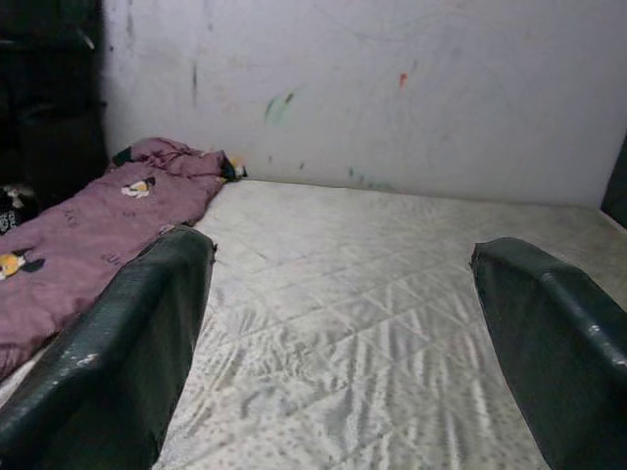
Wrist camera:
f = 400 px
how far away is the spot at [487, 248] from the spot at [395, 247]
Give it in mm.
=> 978 millimetres
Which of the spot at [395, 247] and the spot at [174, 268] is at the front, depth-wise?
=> the spot at [174, 268]
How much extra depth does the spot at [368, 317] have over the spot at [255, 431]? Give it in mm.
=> 234 millimetres
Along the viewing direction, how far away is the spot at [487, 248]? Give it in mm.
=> 98 millimetres
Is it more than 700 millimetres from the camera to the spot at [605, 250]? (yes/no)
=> yes
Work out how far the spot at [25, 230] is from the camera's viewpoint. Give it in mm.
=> 1041 millimetres
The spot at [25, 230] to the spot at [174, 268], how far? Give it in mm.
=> 1210 millimetres
